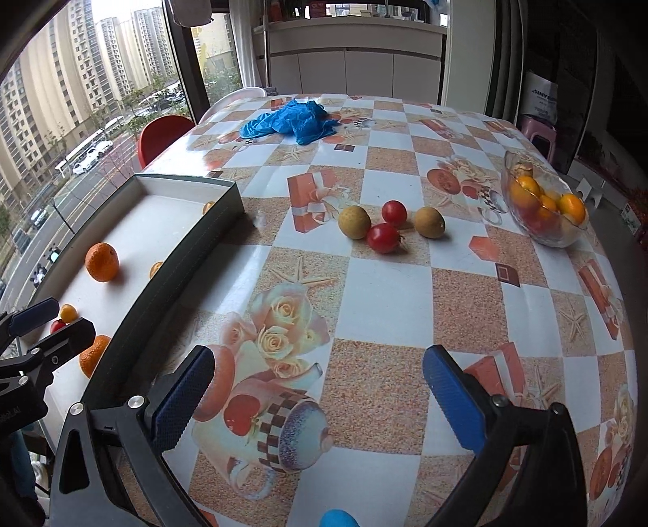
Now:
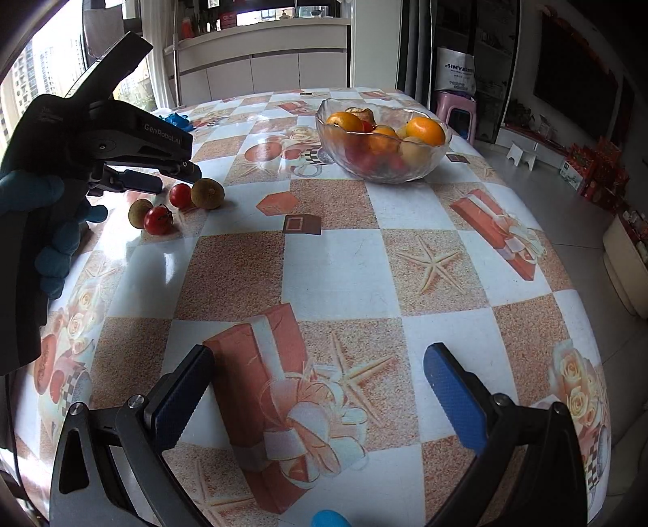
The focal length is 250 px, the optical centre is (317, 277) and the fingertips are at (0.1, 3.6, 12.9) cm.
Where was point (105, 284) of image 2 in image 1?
[317, 296]
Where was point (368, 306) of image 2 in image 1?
[549, 348]
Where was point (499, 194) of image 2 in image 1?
[603, 265]
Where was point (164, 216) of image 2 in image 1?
[395, 236]
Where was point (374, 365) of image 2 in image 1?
[552, 387]
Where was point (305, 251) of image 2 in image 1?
[515, 300]
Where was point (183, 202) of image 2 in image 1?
[399, 221]
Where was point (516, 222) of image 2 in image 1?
[611, 292]
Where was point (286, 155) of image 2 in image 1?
[465, 191]
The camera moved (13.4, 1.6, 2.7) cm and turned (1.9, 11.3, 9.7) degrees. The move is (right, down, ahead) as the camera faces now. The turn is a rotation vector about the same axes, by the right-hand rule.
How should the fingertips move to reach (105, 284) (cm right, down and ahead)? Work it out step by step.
In image 1: (317, 296)
Lens distortion: too large to triangulate
Estimated depth ≈ 14.0 cm
Right of the camera ≈ -16.4 cm
Down from the camera ≈ 0.6 cm
From the fingertips = (right, down, depth) - fingertips = (-16.4, 0.6, 14.0) - (0.1, 3.6, 12.9) = (-16.5, -3.0, 1.1) cm
Is that point where the fingertips would close? no
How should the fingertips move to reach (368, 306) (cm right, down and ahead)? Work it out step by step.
In image 1: (549, 348)
Lens distortion: too large to triangulate
Estimated depth ≈ 13.0 cm
Right of the camera = (x - centre x) * depth / focal length = (368 - 317) * 13.0 / 250 = 2.7 cm
Down from the camera = (y - centre y) * depth / focal length = (306 - 277) * 13.0 / 250 = 1.5 cm
From the fingertips = (right, down, depth) - fingertips = (2.7, 1.5, 13.0) - (0.1, 3.6, 12.9) = (2.6, -2.1, 0.1) cm
Is that point where the fingertips would close? no
